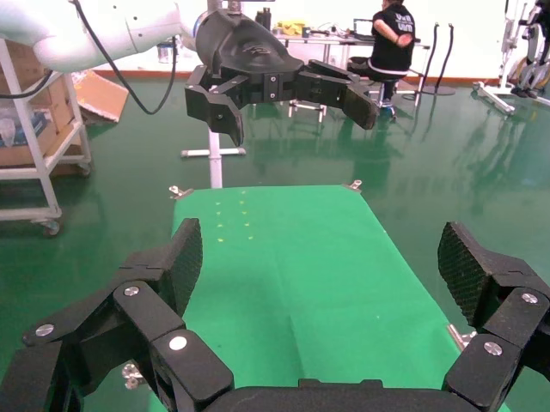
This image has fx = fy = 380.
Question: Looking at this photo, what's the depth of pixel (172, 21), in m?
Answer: Its depth is about 0.548 m.

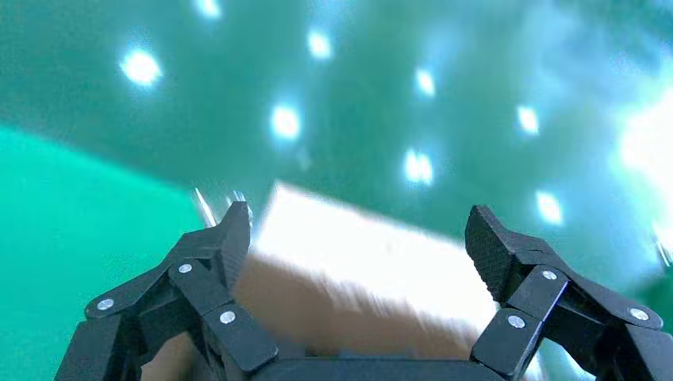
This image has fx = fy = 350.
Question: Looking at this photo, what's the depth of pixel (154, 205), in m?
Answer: Its depth is about 0.459 m.

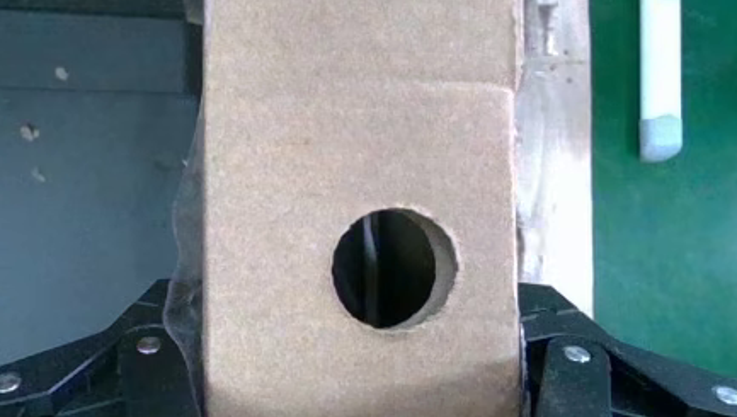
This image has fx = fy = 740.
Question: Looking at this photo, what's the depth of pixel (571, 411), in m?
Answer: Its depth is about 0.105 m.

